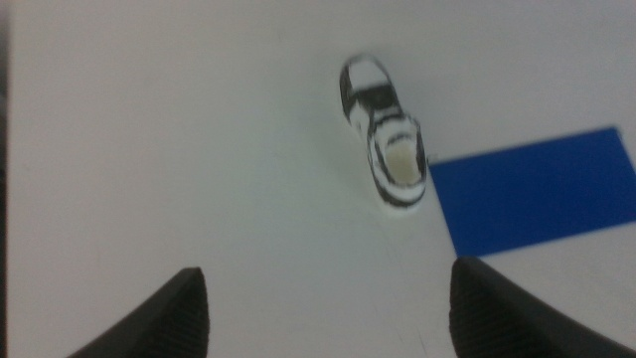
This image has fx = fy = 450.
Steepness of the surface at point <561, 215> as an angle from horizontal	1°
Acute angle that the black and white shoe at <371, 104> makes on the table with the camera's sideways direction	74°
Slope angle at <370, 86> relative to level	24°
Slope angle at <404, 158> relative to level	28°
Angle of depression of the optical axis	71°
